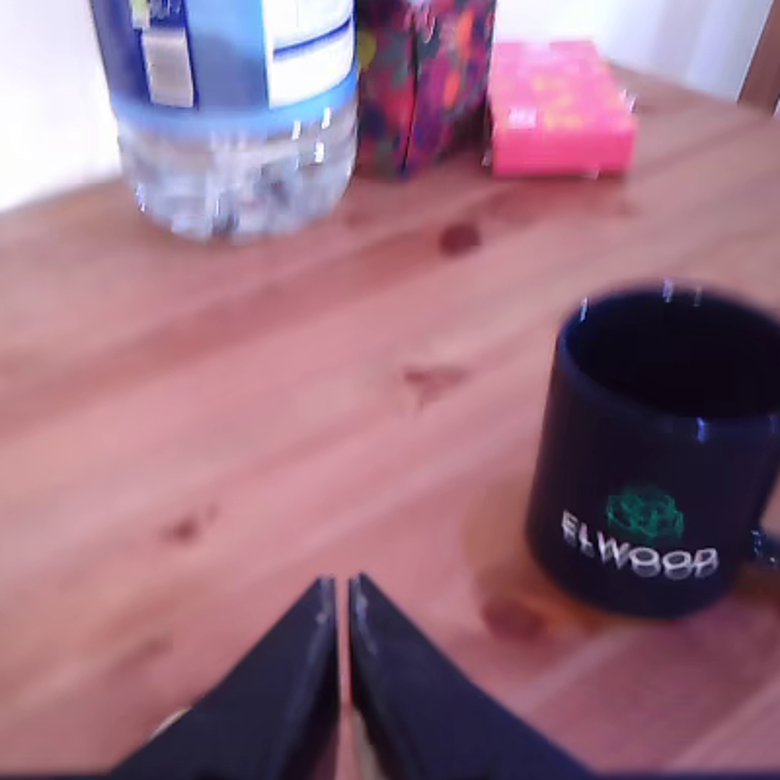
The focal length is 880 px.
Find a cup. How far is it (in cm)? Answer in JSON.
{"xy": [669, 449], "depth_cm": 27.2}
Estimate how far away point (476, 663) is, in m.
0.314
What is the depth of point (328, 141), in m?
0.532
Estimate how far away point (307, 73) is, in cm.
48.6
